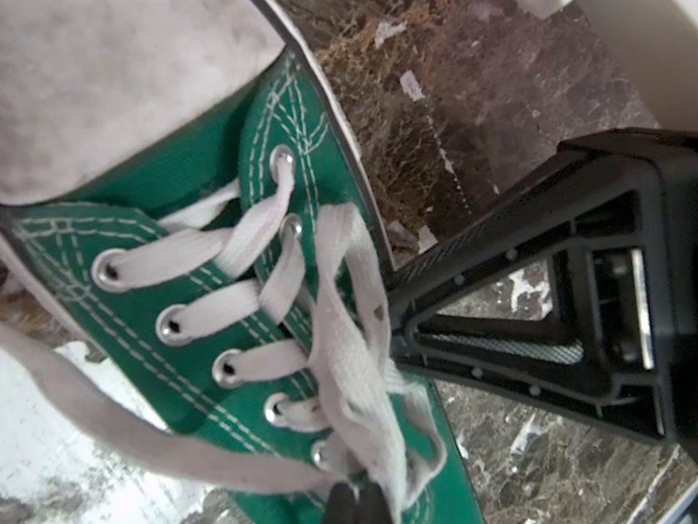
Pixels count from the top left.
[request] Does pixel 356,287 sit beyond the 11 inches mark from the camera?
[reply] No.
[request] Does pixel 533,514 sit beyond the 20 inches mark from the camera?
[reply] No.
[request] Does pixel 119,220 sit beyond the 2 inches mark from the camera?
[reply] Yes.
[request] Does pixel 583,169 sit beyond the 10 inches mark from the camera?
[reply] No.
